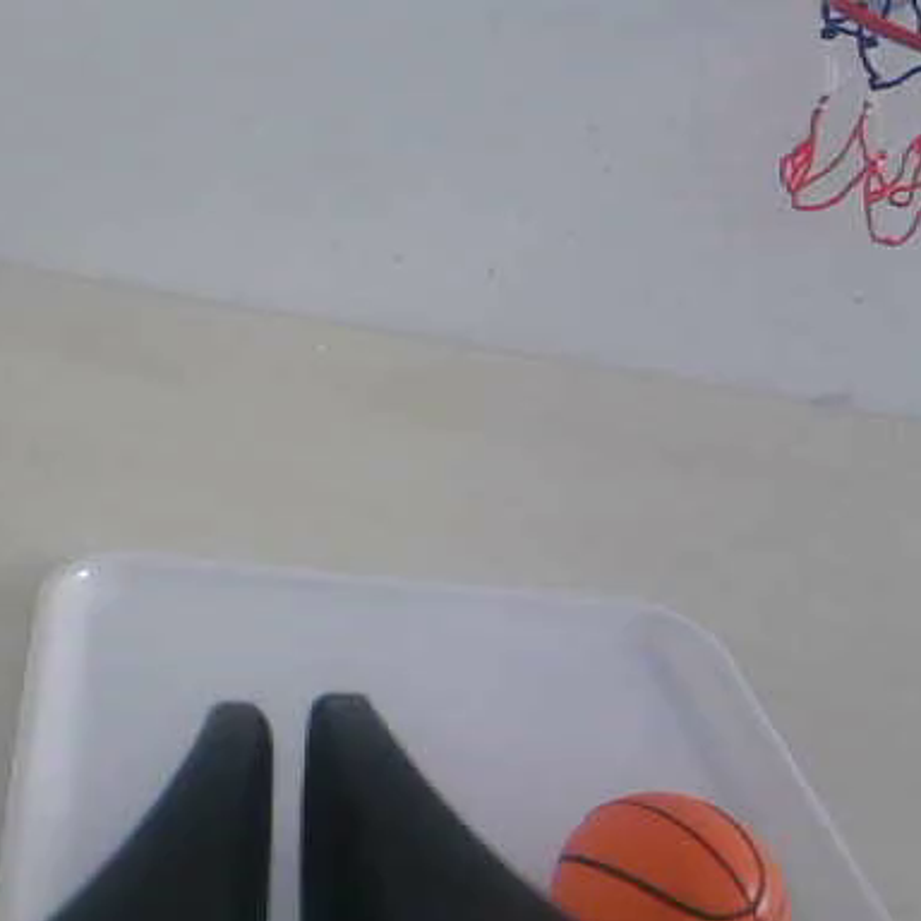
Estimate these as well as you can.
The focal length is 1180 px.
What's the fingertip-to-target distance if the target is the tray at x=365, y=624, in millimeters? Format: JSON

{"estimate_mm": 323}

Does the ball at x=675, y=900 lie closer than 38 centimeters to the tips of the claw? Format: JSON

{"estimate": true}

